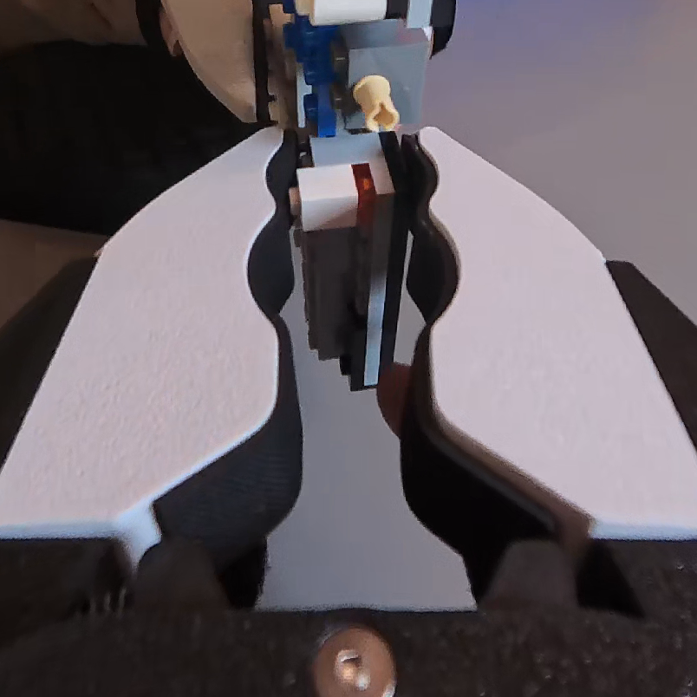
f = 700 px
Input: What distance is the surface at x=98, y=57 from the camera at (cm)? Answer in a sentence.
Output: I'd estimate 34.2 centimetres.
Input: Please report the distance between the lens and the surface at x=693, y=244. Measure in cm. Tell me briefly.
Output: 26.1 centimetres from the camera.
Input: Estimate the real-world distance between the surface at x=50, y=538 and the surface at x=400, y=29. Measure in cm. Tell me briefly.
Output: About 8.2 centimetres.
Input: Of the two, the surface at x=302, y=118 and the surface at x=50, y=538, which is closest to the camera? Tell me briefly.
Output: The surface at x=50, y=538, it seems.
